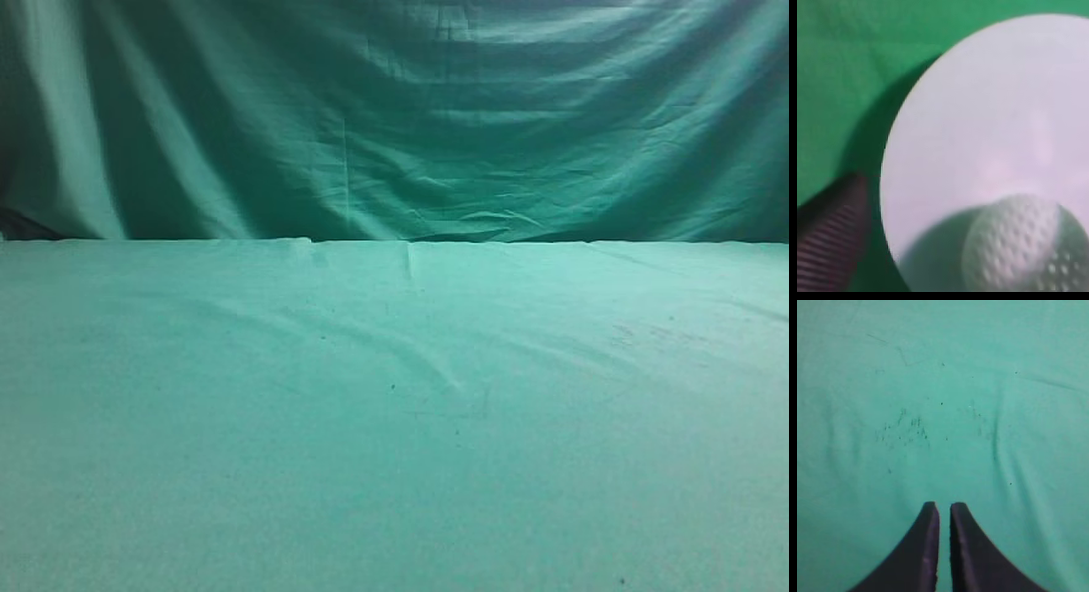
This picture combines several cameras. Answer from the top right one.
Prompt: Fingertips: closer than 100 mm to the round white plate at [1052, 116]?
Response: yep

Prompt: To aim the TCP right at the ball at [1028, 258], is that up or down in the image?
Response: down

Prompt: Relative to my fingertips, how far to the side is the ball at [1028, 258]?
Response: right: 6 mm

